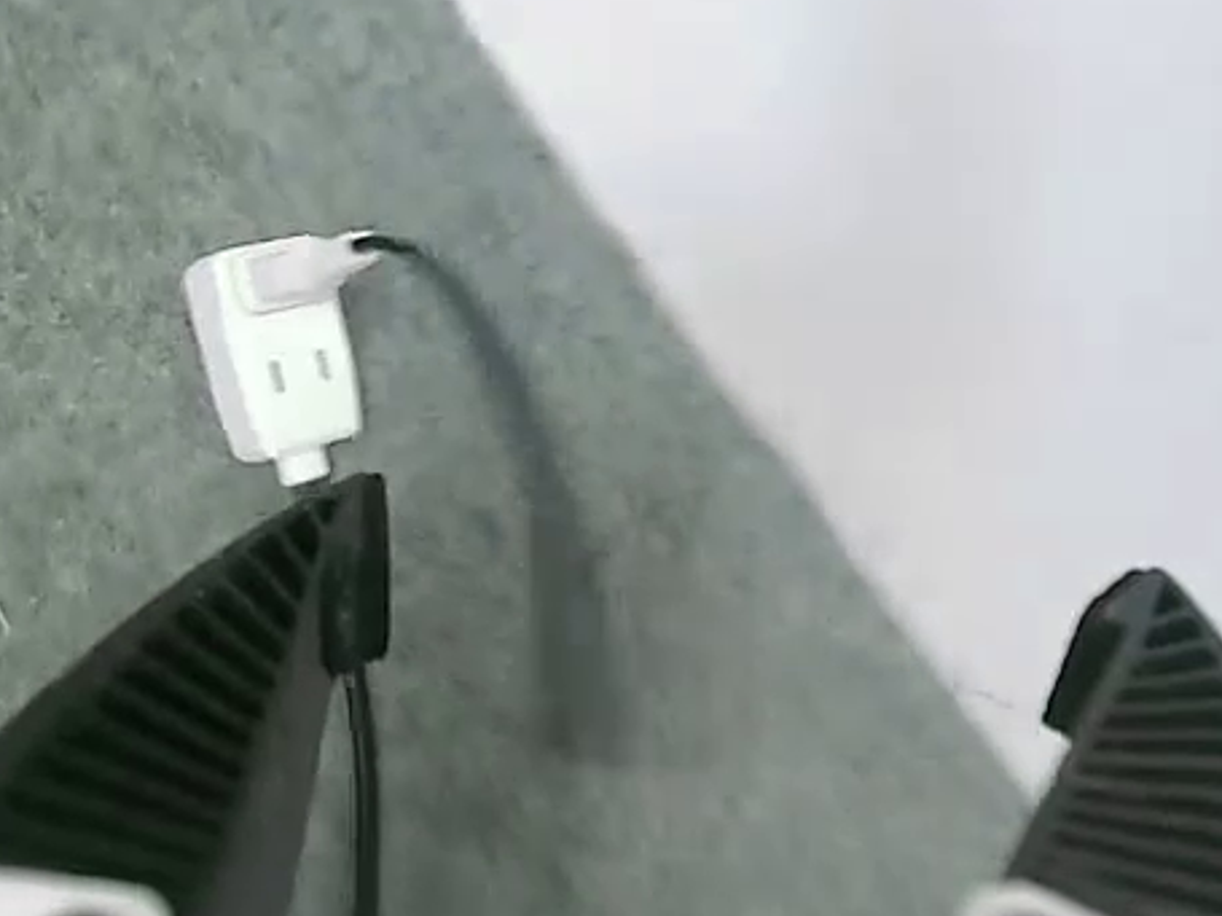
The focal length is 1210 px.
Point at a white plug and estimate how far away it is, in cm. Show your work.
Position in the image: (261, 299)
Edge pixels: (277, 240), (288, 485)
Size in pixels = sqrt((288 - 277)^2 + (485 - 240)^2) = 245 px
True size: about 6.0 cm
Depth = focal length * true size / size in pixels = 1210 * 6.0 / 245 = 29.6 cm
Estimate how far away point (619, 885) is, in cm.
32.6
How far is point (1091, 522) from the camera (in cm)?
34.3
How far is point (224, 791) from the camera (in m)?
0.087
